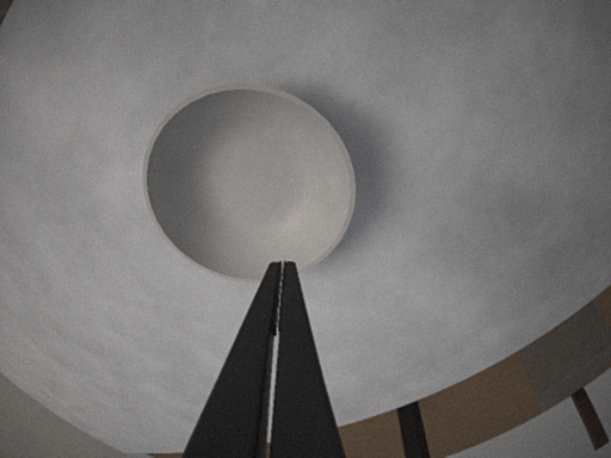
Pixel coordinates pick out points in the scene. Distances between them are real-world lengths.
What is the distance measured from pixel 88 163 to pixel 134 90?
0.237 feet

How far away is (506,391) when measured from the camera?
1.958 meters

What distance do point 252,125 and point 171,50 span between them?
72mm

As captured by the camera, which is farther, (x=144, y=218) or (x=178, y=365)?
(x=178, y=365)

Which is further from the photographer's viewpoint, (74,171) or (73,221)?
(73,221)

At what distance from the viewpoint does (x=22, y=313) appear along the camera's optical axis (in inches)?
11.56

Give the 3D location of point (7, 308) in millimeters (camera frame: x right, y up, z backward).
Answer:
(-460, -123, -293)

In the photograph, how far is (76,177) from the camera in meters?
0.191

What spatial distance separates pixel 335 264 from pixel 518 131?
0.565 ft

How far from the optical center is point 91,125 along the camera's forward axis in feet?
0.560

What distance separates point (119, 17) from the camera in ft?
0.438

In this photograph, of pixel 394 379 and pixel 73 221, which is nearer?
pixel 73 221

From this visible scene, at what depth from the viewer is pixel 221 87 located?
0.135m

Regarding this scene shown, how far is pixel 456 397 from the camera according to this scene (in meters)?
1.900

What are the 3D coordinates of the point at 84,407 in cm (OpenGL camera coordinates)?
(-48.9, -39.4, -45.9)

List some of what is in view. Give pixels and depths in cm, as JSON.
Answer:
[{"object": "bowl", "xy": [248, 181], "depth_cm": 19.2}]

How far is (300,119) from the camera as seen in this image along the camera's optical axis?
157 millimetres

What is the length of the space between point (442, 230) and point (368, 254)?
0.199 feet
